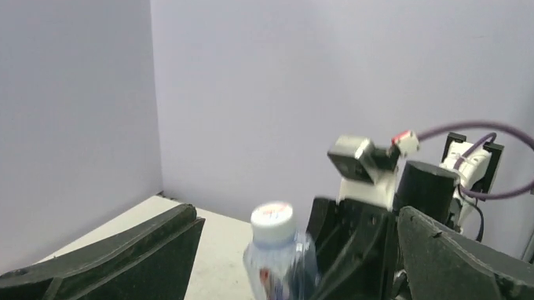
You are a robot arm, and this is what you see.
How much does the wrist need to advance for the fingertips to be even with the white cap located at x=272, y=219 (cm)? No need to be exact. ~4 centimeters
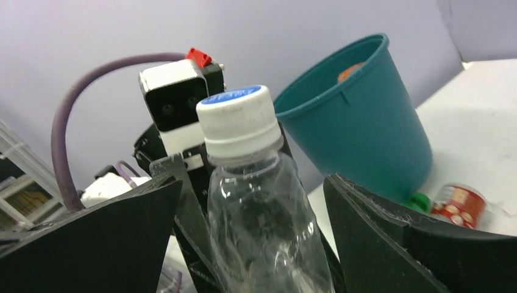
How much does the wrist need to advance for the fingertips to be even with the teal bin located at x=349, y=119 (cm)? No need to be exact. ~21 centimeters
